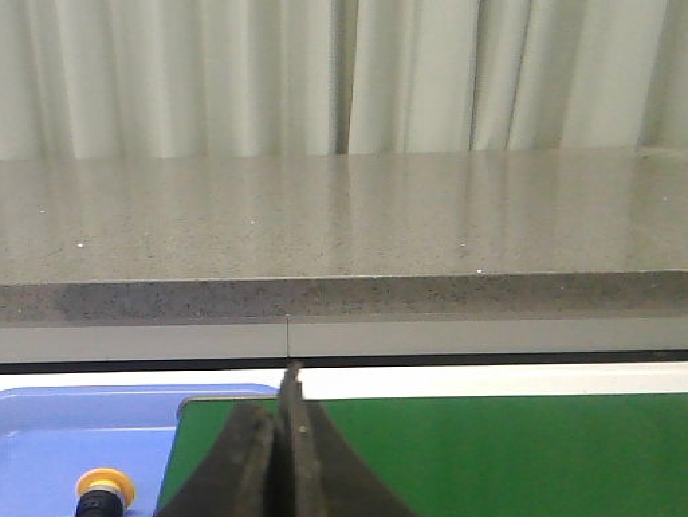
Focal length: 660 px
Laterally, the green tray near x=522, y=477 lies away from the gripper tips by 14.1 cm right.
Counting only the direction the gripper points, the green tray near x=522, y=477 is ahead of the jaw tips by 21.1 cm.
